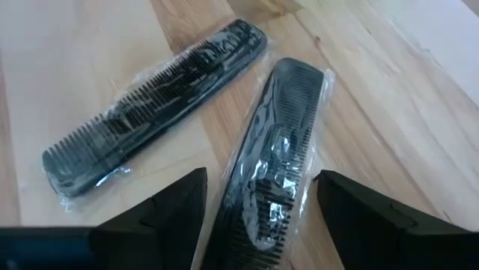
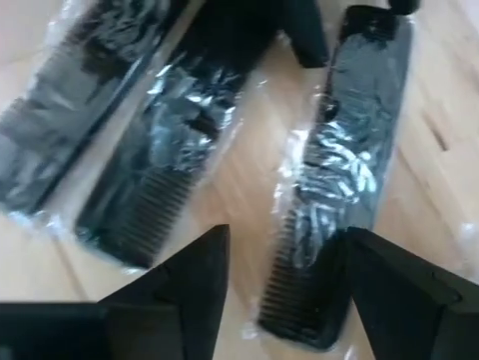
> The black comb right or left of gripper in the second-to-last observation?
Left.
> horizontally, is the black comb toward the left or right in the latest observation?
Right.
